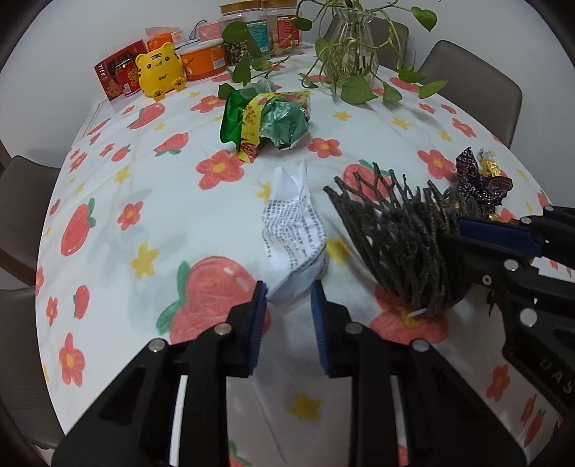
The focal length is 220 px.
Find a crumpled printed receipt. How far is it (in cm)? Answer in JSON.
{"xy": [293, 230], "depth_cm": 13.9}
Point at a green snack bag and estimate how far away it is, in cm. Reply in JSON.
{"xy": [266, 120], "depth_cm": 17.0}
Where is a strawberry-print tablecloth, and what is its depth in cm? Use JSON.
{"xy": [151, 223], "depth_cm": 17.4}
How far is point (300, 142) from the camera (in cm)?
21.8
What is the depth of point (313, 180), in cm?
19.0
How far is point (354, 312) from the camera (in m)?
0.132
